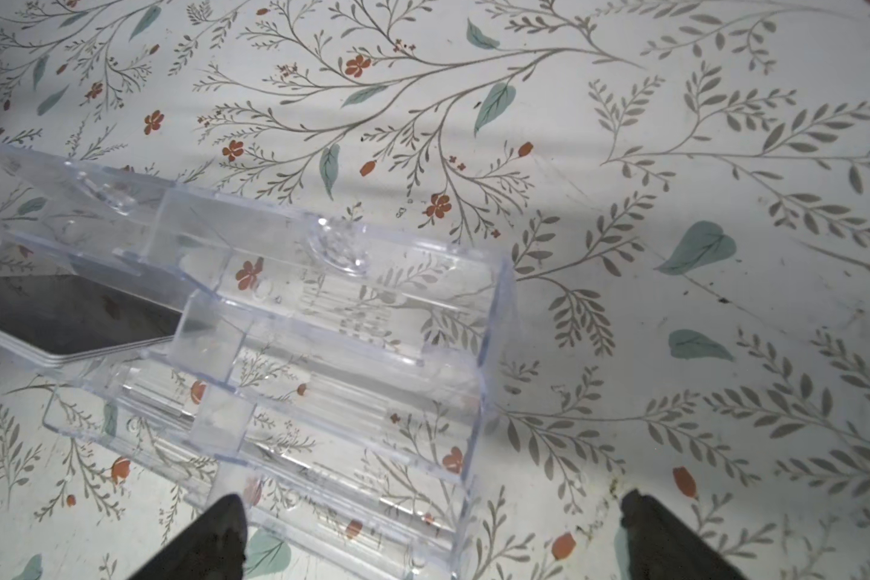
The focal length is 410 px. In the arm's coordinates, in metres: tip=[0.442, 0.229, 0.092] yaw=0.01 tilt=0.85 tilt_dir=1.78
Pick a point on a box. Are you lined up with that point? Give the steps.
Box: at (445, 560)
Where the gripper would land if lowered vertically: (483, 493)
Gap right in the image ≈ -0.016 m
Gap up in the image ≈ -0.024 m
Image right, in the arm's axes = (cos(yaw), sin(yaw)) = (cos(0.01), sin(0.01)) = (1.000, 0.010)
Image up, in the arm's axes = (-sin(yaw), cos(yaw)) = (-0.010, 1.000)
Move = gap right * image right + gap up * image up = -0.016 * (1.000, 0.010) + (-0.024) * (-0.010, 1.000) = (-0.016, -0.024) m
Goal = tip + move = (0.442, 0.229) + (-0.016, -0.024) = (0.426, 0.205) m
Length of the move = sqrt((-0.016)^2 + (-0.024)^2) = 0.029 m
Lined up (within 0.02 m)? 0.029 >= 0.02, so no
